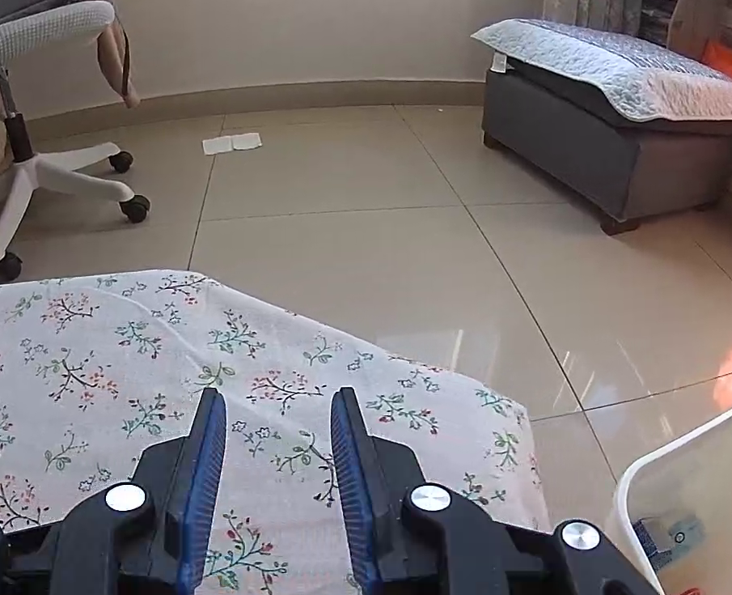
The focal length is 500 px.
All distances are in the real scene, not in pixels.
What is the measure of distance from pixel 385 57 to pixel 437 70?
19.8 cm

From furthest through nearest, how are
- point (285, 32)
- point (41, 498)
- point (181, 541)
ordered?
point (285, 32), point (41, 498), point (181, 541)

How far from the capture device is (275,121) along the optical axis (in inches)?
60.57

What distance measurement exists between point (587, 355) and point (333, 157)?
85.5 cm

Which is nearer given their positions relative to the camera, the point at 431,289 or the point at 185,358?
the point at 185,358

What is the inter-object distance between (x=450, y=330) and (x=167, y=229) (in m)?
0.64

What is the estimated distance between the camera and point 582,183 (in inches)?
42.65

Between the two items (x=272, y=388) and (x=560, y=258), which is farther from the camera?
(x=560, y=258)

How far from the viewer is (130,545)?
6.4 centimetres

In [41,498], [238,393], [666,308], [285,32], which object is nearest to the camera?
[41,498]

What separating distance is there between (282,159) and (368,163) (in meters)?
0.23

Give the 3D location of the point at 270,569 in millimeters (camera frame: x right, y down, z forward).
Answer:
(-46, 146, 235)

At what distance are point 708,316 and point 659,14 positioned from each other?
3.710 feet

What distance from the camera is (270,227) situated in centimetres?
102.2

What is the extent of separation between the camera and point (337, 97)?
1.65 m

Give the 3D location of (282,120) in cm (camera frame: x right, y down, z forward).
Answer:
(-25.9, -57.6, 153.7)

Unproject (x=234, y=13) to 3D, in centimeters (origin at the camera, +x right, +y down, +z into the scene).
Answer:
(-40.2, -94.3, 142.2)

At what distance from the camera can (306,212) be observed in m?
1.08

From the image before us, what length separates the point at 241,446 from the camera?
0.30 meters

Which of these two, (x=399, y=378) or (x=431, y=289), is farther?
(x=431, y=289)

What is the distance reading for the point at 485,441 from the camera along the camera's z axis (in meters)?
0.31

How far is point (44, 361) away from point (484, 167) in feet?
3.88

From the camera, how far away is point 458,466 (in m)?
0.29
